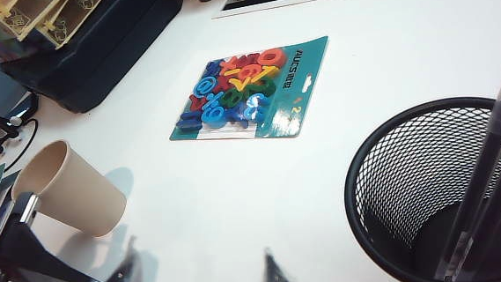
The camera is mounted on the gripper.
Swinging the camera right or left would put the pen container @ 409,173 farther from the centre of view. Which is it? Left
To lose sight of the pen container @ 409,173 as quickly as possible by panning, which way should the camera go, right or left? Left
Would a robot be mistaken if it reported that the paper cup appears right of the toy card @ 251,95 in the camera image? Yes
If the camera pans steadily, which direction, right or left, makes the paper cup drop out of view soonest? Right
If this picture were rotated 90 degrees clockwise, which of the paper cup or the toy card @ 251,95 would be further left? The paper cup
